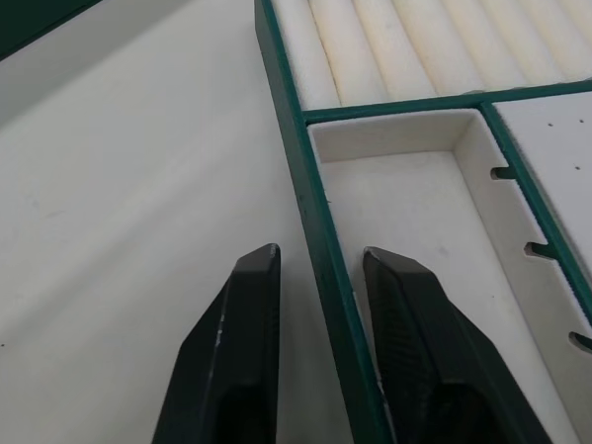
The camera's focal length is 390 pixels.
the spot at pixel (54, 159) or the spot at pixel (113, 44) in front ... the spot at pixel (54, 159)
d(the spot at pixel (54, 159), the spot at pixel (219, 46)) ... 0.07 m
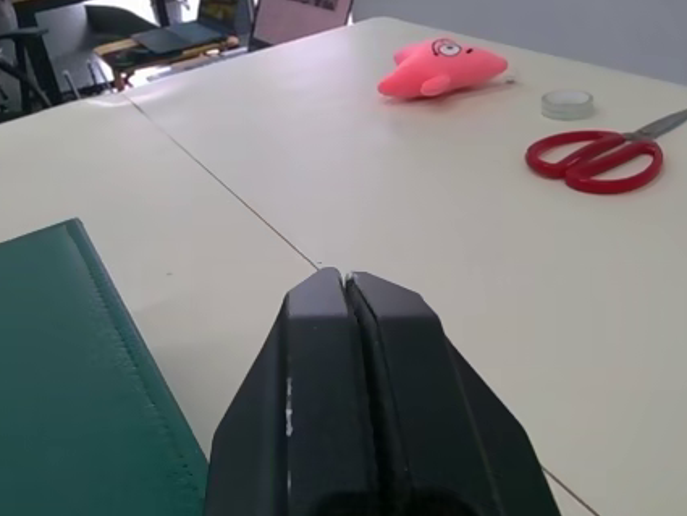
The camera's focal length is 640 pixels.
the spot at pixel (130, 366) or the spot at pixel (419, 54) in front ... the spot at pixel (130, 366)
d(the spot at pixel (101, 267), the spot at pixel (123, 419)) ... 0.09 m
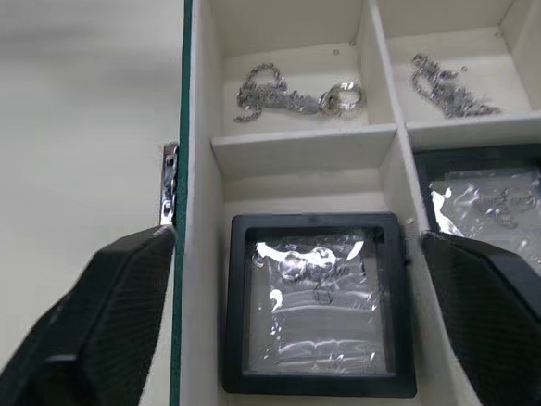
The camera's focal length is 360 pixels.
the spot at pixel (423, 119) or the spot at pixel (523, 302) in front ... the spot at pixel (523, 302)
d(the spot at pixel (325, 280), the spot at pixel (277, 290)) ... 0.02 m
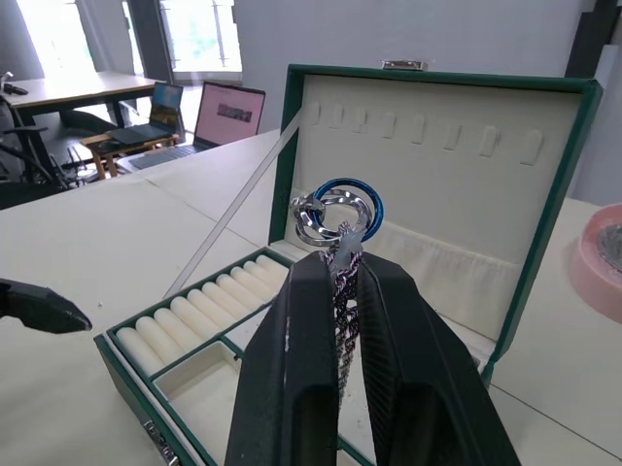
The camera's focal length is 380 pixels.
d(the spot at pixel (52, 452), the spot at pixel (537, 81)) ... 0.40 m
